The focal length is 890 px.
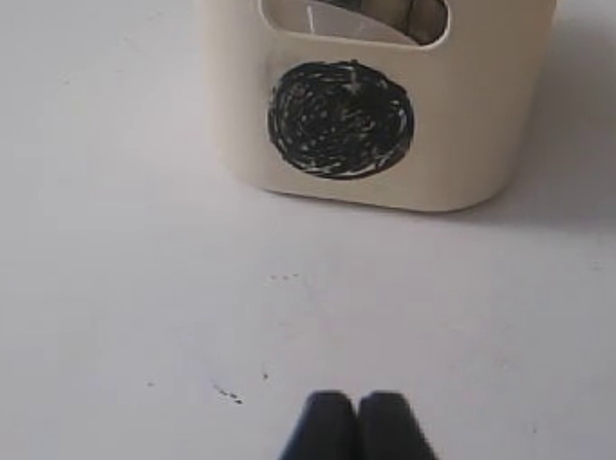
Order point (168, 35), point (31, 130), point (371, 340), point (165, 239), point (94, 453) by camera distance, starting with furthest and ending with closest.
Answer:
point (168, 35) → point (31, 130) → point (165, 239) → point (371, 340) → point (94, 453)

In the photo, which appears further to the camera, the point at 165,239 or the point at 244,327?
the point at 165,239

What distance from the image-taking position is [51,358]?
1.151ft

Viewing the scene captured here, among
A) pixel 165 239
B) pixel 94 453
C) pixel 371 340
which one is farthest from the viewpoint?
pixel 165 239

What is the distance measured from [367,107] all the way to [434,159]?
0.134ft

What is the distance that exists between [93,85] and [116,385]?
252 mm

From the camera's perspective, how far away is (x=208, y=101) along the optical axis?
43.6cm

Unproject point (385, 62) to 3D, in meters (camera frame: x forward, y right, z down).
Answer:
(0.379, 0.033, -0.072)

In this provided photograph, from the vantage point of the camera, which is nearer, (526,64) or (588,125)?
(526,64)

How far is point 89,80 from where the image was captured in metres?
0.542

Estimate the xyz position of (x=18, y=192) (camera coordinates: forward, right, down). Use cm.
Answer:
(44.5, -14.2, -1.9)

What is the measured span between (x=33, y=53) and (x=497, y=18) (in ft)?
1.075

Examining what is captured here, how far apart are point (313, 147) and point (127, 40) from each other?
8.93 inches

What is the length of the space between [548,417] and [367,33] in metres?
0.177

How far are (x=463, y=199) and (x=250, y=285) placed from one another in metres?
0.114

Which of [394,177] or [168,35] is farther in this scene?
[168,35]

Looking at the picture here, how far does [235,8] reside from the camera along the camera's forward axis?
38.0 cm

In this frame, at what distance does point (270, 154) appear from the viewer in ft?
1.401

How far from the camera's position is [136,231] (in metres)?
0.420

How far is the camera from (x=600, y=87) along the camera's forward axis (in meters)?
0.550

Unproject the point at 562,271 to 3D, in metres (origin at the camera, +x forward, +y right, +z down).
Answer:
(0.400, 0.116, 0.019)

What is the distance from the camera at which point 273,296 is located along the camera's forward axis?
38.3 cm

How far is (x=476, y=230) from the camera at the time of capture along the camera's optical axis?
42.6 centimetres
